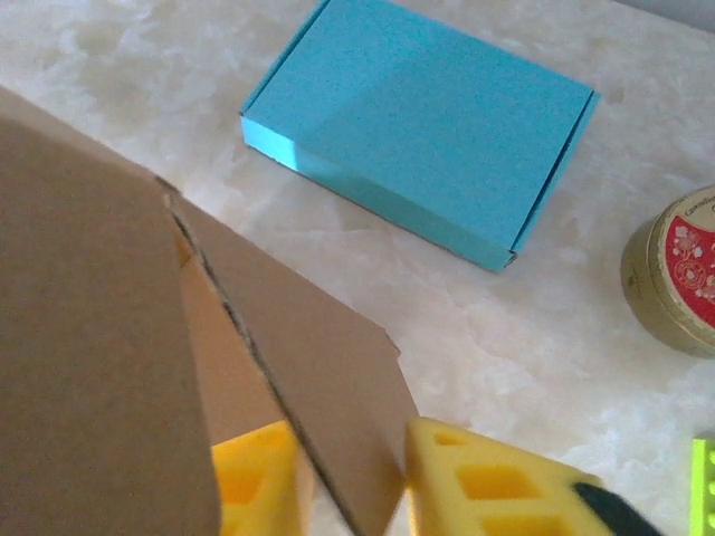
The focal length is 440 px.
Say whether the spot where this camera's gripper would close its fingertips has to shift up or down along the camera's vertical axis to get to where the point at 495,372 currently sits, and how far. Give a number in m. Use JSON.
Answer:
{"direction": "down", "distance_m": 0.025}

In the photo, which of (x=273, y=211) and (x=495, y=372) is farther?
(x=273, y=211)

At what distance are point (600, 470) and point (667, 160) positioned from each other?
8.32 inches

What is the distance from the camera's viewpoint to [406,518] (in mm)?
245

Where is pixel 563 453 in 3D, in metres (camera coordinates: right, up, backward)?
(0.119, -0.104, -0.251)

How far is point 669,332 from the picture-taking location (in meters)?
0.252

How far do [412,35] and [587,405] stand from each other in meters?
0.263

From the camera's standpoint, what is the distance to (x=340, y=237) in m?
0.292

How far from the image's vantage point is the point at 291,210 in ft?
0.980

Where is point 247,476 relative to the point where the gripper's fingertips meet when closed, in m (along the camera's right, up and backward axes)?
(-0.018, 0.003, 0.023)

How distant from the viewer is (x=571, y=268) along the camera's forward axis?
281mm

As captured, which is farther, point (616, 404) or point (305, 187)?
point (305, 187)

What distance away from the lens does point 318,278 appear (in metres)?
0.284

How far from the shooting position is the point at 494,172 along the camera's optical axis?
267 millimetres

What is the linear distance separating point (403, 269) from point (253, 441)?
21.5 centimetres

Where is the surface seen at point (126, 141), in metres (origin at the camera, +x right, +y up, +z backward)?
(-0.169, 0.096, -0.318)

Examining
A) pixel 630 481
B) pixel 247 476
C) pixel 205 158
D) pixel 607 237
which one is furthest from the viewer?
pixel 205 158

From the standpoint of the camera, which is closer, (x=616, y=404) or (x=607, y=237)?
(x=616, y=404)

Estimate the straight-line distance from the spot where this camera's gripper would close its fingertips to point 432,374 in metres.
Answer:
0.180

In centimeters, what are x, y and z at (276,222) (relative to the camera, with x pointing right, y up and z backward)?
(-5.5, 3.4, -29.6)

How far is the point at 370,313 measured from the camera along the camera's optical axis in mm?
277

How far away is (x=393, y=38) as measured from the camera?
297 millimetres

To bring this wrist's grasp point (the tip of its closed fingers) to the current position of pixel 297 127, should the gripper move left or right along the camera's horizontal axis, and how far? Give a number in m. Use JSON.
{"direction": "left", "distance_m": 0.039}

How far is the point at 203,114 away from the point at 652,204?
32.1 centimetres

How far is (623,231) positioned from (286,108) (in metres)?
0.236

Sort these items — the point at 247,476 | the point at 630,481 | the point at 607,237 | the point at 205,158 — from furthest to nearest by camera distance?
the point at 205,158, the point at 607,237, the point at 630,481, the point at 247,476

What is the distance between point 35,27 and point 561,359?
1.528 ft
